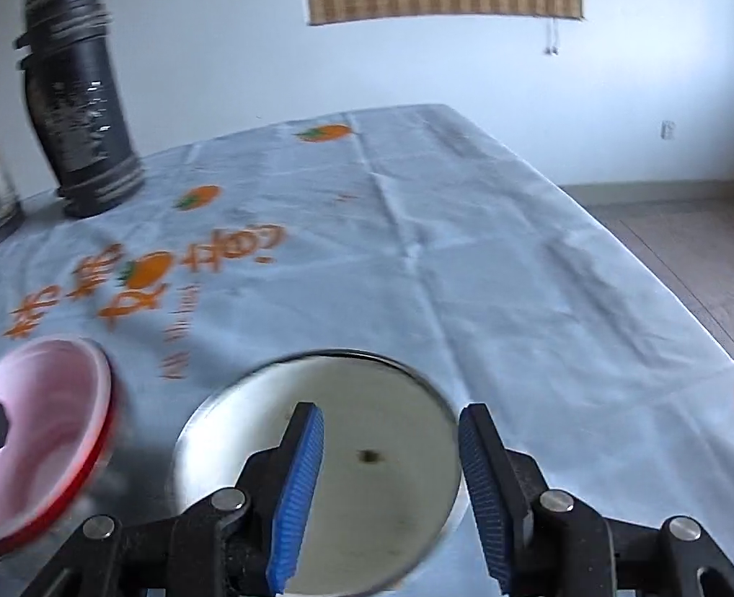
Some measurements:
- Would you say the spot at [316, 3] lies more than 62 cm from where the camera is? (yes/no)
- Yes.
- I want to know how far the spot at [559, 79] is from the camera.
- ~165.6 cm.
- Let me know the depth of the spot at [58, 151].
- ~44.3 cm.
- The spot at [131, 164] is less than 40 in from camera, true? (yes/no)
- Yes.
